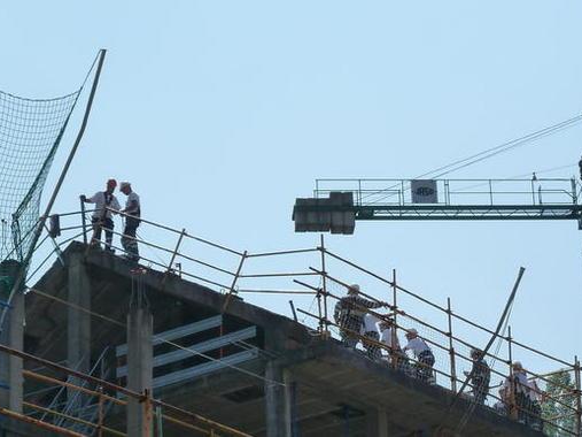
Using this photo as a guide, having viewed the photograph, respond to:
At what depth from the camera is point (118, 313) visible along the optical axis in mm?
33752

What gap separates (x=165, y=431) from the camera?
114 ft

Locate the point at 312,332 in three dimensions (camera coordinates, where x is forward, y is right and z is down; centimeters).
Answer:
(3334, 36, 187)

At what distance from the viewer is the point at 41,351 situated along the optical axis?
1355 inches

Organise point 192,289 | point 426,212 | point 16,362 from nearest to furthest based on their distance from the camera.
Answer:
point 16,362 → point 192,289 → point 426,212

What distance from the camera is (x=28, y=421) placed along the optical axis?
2194 centimetres

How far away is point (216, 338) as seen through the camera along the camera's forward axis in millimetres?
33234

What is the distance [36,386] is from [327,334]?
16.3ft

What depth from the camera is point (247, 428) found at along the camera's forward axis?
114ft

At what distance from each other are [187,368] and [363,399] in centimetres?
316

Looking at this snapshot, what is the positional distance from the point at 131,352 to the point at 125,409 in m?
1.95

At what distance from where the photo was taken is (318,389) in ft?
111

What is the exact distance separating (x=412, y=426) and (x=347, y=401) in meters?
2.10

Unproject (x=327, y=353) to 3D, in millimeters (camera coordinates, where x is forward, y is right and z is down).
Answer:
(32652, 590, 2168)

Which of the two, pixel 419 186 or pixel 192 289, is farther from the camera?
pixel 419 186

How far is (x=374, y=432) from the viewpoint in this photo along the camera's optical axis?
35017 millimetres

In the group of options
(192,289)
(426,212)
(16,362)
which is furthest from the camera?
(426,212)

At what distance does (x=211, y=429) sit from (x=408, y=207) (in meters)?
51.1

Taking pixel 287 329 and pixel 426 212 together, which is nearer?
pixel 287 329

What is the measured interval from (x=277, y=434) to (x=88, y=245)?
4.29 meters

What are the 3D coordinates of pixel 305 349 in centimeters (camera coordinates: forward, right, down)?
(3269, 24, 210)

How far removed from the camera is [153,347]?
111 ft
